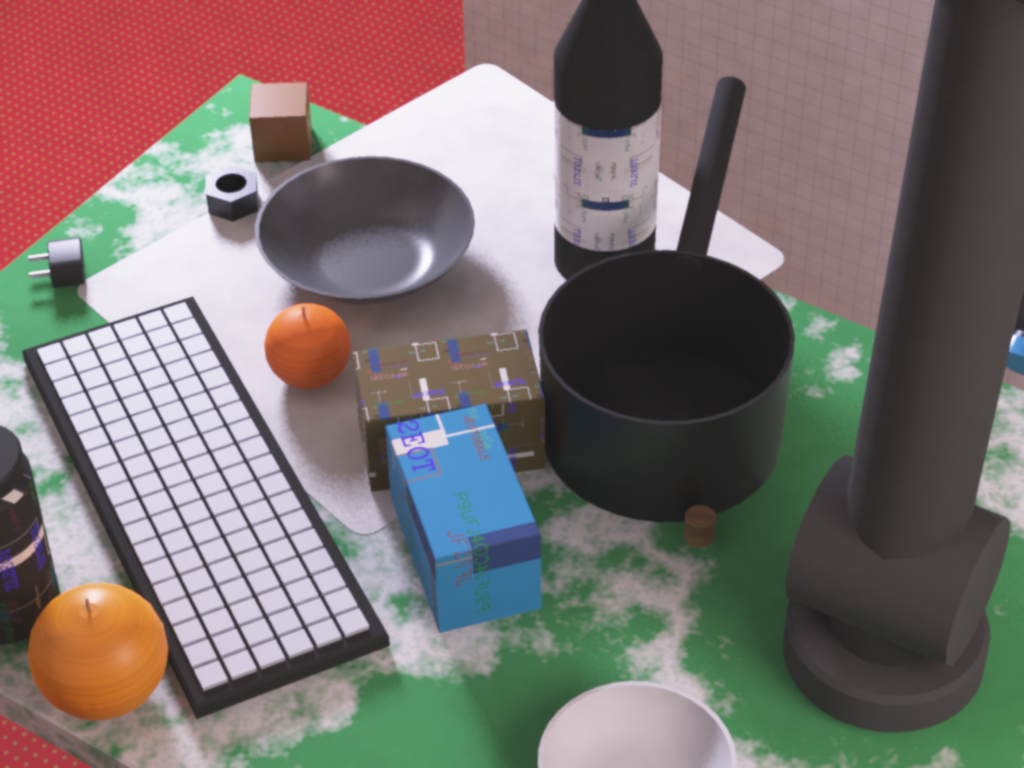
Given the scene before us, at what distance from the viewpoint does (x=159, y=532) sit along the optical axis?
149.6cm

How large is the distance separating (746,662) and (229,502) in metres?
0.36

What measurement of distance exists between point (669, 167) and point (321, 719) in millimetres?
901

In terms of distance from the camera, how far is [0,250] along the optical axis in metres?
2.77

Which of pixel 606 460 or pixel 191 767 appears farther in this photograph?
pixel 606 460

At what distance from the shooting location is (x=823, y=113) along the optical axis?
2.01 metres

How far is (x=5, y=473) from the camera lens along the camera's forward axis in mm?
1363

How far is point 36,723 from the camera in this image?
1423 mm

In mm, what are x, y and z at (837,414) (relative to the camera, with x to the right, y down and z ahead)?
(227, 21, 1590)

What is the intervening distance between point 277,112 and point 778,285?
60.6cm

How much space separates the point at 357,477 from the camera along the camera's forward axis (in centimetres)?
155.2

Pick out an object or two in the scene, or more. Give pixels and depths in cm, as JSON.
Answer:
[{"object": "cylinder", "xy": [699, 526], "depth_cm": 148.8}, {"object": "pot", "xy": [668, 364], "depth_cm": 162.2}]

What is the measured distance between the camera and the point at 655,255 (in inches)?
61.88

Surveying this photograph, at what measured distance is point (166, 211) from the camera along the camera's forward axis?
5.768ft

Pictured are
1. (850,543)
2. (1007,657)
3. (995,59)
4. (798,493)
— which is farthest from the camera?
(798,493)

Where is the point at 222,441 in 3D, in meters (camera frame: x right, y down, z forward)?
(-0.197, 0.039, 1.555)

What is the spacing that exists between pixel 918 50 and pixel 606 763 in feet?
2.60

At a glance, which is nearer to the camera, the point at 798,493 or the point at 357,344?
the point at 798,493
